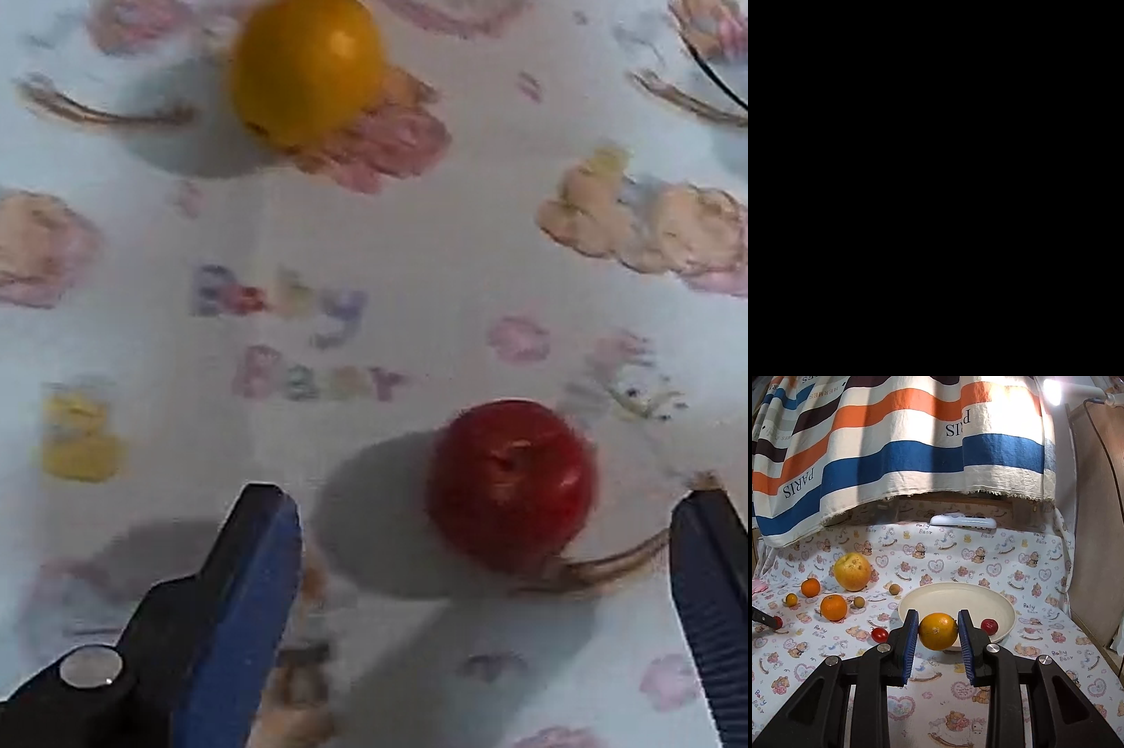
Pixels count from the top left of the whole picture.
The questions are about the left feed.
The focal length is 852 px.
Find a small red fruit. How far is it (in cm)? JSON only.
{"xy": [513, 483], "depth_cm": 11.8}
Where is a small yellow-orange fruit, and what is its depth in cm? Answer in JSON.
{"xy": [305, 66], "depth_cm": 14.0}
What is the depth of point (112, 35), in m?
0.167
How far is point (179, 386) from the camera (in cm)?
13.7
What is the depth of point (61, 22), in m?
0.167
